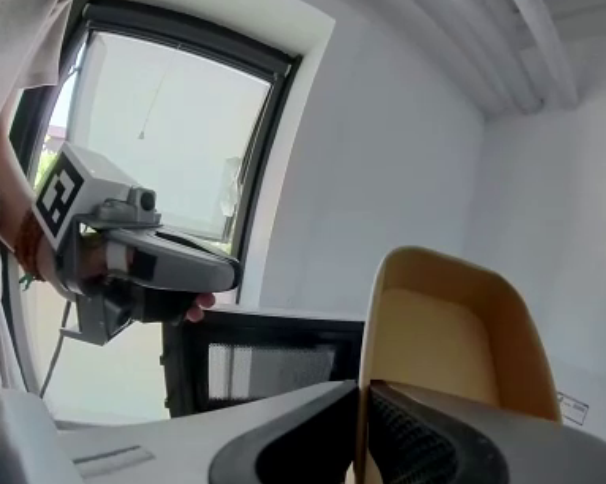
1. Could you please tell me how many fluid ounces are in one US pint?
There are 16 US fluid ounces in one US pint.
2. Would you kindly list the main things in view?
Tan container, gripper jaws, handheld device with a marker cube, person's arm, dark-framed window, black mesh-backed item, white walls
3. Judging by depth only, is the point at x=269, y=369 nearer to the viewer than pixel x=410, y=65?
yes
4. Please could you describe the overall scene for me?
A gripper holds a tan container by its edge in a room with white walls and a beamed ceiling. On the left, a person's arm is beside a grey and black device fitted with a black-and-white marker. A dark-framed window or glass door is behind it, and a black mesh-backed item is in the background.
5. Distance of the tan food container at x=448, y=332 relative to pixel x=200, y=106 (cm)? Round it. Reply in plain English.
Somewhere around 118 cm.
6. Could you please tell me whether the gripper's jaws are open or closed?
The jaws look closed, pinching the edge of an object between them.
